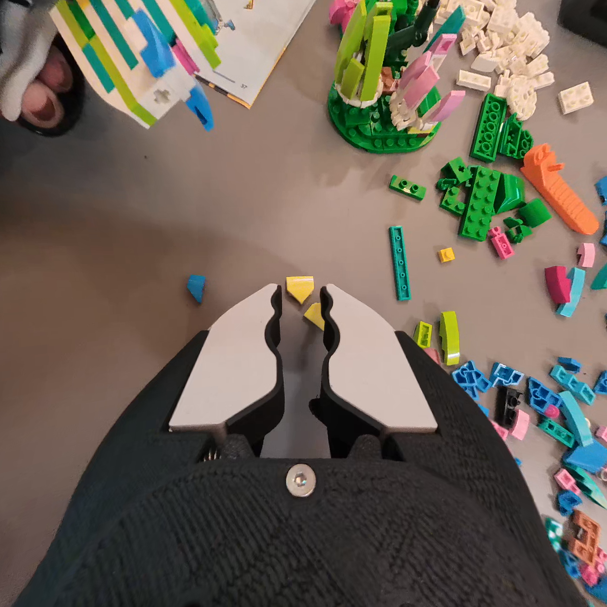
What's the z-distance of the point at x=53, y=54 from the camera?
Approx. 97 millimetres.
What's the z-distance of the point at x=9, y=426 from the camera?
Approx. 129 millimetres.
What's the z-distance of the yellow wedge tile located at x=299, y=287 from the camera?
Approx. 147 millimetres.
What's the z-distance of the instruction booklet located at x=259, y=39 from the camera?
Approx. 166 millimetres.
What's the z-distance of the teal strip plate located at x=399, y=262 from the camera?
Approx. 161 millimetres.
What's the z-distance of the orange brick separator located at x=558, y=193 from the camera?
Approx. 177 millimetres.
